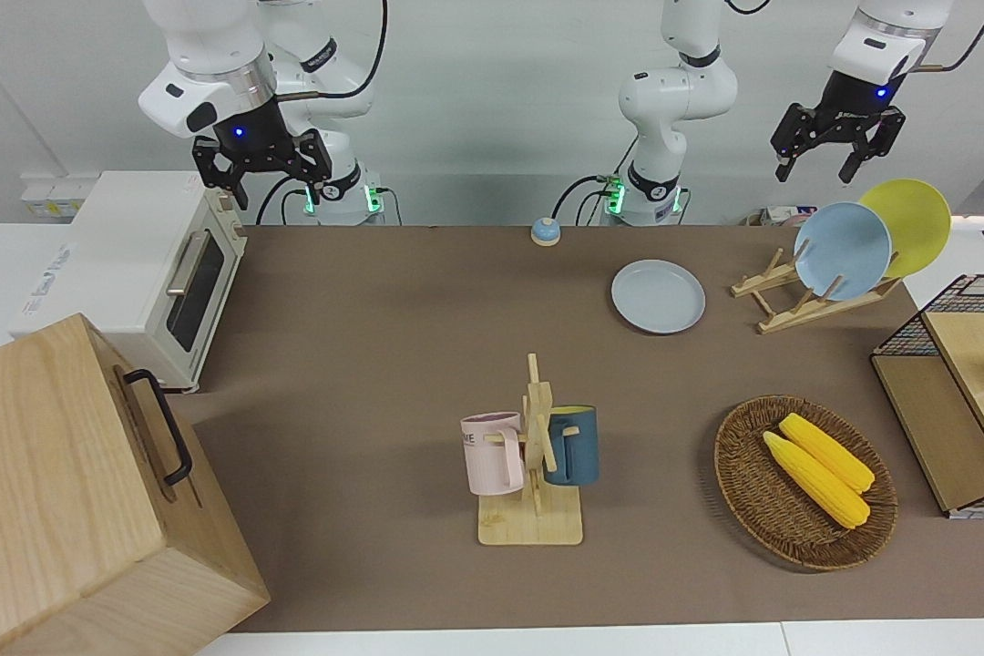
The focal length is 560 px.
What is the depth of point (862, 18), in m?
0.619
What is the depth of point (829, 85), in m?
0.688
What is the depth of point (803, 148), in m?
0.732
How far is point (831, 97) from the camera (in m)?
0.683
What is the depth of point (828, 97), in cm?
68.7
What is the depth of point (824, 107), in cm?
69.7
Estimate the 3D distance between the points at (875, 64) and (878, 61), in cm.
0.4
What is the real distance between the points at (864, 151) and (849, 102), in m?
0.103
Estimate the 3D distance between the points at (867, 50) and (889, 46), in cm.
2.3
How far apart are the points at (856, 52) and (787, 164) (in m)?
0.172
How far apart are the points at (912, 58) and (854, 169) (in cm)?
17.2
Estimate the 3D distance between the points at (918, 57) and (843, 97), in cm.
7.7
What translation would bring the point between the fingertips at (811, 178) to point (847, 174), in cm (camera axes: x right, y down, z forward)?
4.3, -0.2, -1.3
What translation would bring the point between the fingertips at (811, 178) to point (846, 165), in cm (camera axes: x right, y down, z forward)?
4.4, -1.5, -1.0
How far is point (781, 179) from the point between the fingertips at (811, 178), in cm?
5.0
